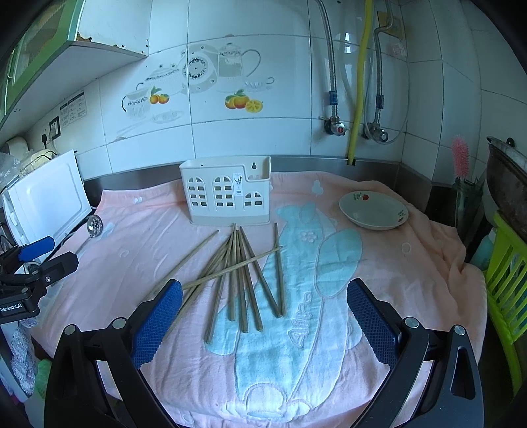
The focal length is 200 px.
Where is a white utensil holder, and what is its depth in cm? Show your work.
Position in the image: (226, 191)
Edges: (184, 192), (269, 190)
Span in the image = sqrt((269 - 184)^2 + (192 - 190)^2) = 85 px
True span ≈ 18.7 cm
Distance = focal length * true span / span in the image = 200 * 18.7 / 85 = 44.0 cm
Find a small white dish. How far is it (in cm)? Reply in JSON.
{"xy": [372, 210], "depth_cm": 47.6}
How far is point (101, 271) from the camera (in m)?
0.317
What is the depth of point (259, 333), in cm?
23.9
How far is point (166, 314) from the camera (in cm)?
8.4
